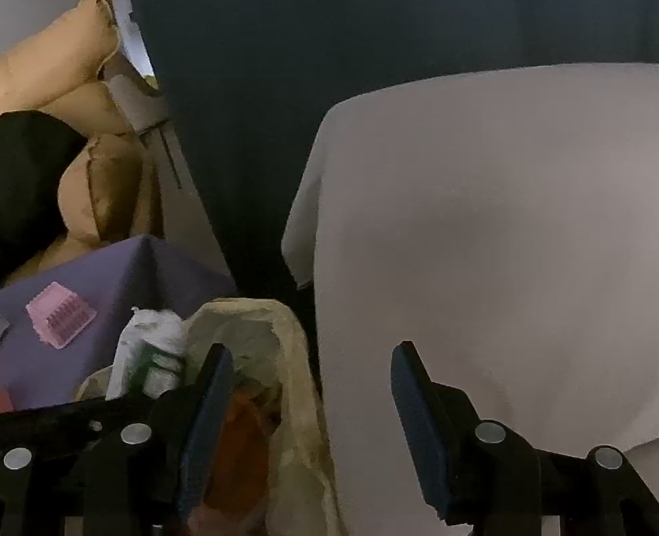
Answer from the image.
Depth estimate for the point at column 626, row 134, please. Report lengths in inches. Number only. 6.0
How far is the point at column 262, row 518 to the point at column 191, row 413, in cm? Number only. 17.7
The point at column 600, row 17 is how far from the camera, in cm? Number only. 30.3
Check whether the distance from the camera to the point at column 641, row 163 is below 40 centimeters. yes
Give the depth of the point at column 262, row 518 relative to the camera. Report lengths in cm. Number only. 21.7
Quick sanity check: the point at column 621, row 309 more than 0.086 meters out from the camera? yes
